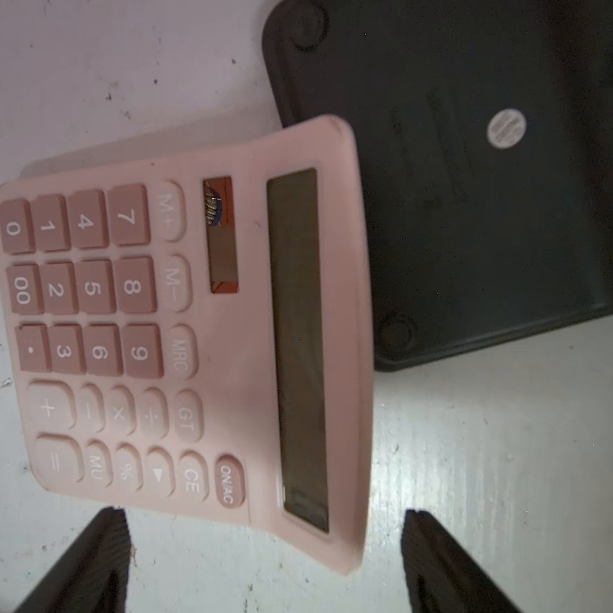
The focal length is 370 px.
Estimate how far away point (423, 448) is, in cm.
14.2
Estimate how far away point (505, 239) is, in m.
0.106
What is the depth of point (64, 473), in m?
0.141
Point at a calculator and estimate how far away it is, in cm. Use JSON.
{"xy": [186, 282], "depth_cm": 11.4}
